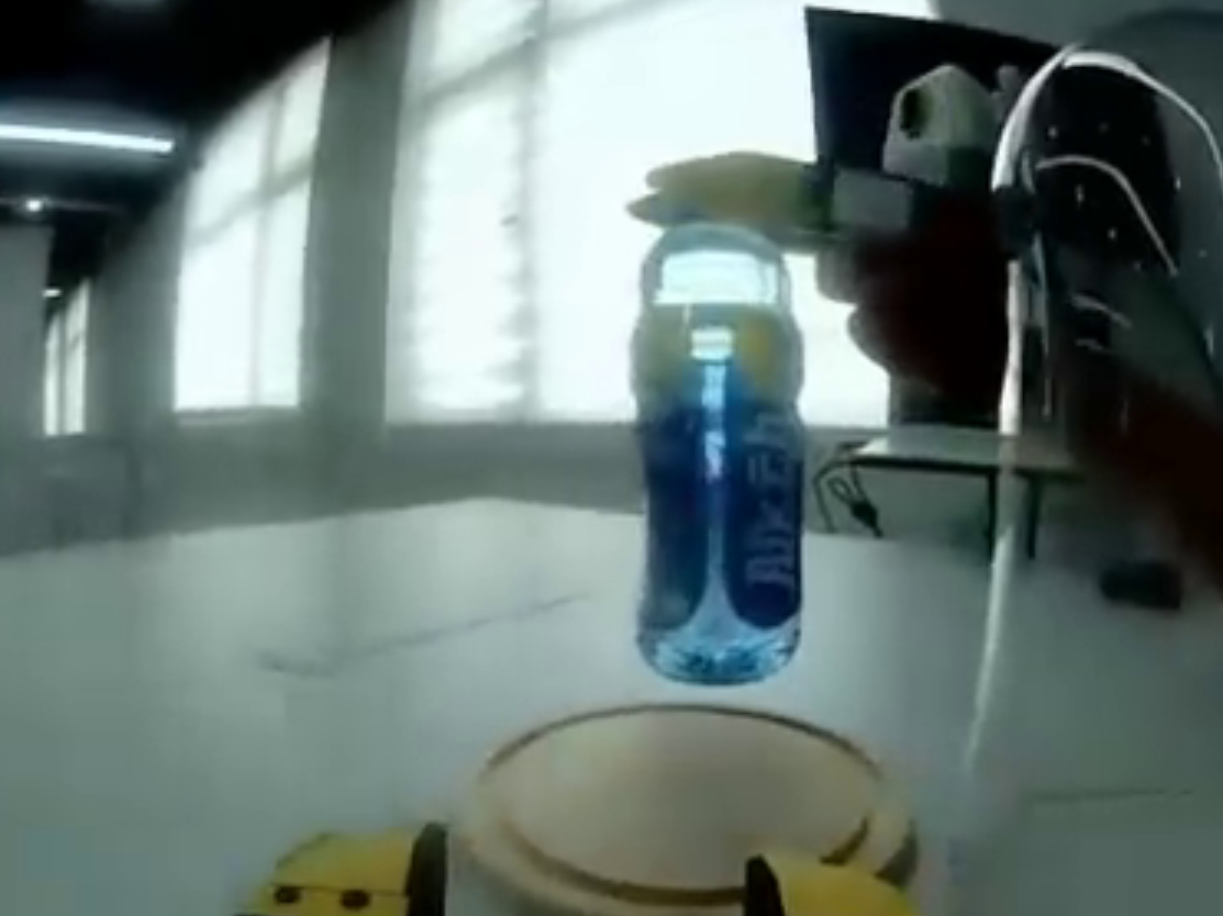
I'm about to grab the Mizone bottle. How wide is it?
6.7 cm

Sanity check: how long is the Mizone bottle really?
18.2 cm

